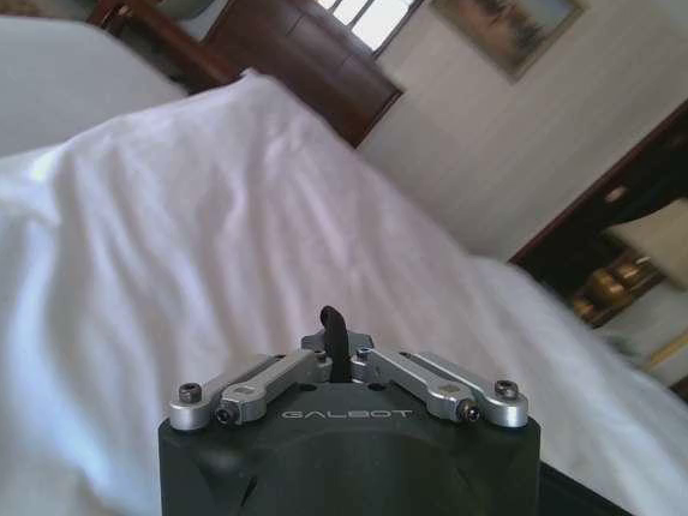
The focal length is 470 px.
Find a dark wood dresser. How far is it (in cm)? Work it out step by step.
Position in the image: (271, 30)
Opposite edges: (230, 2), (386, 110)
Apparent size = √((386 − 230)² + (110 − 2)²) = 190 px
True size ≈ 113.4 cm
Distance = focal length × true size / apparent size = 470 × 113.4 / 190 = 280.5 cm
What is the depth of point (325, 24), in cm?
279.9
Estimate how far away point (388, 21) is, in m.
3.146
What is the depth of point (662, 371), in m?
2.107
